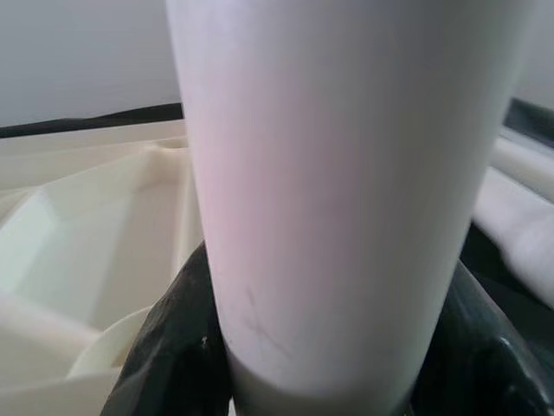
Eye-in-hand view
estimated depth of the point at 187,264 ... 7.3cm
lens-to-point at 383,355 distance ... 5.4cm
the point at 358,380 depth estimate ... 5.5cm
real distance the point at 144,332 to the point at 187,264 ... 1.6cm
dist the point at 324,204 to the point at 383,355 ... 2.7cm
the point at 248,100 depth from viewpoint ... 4.5cm
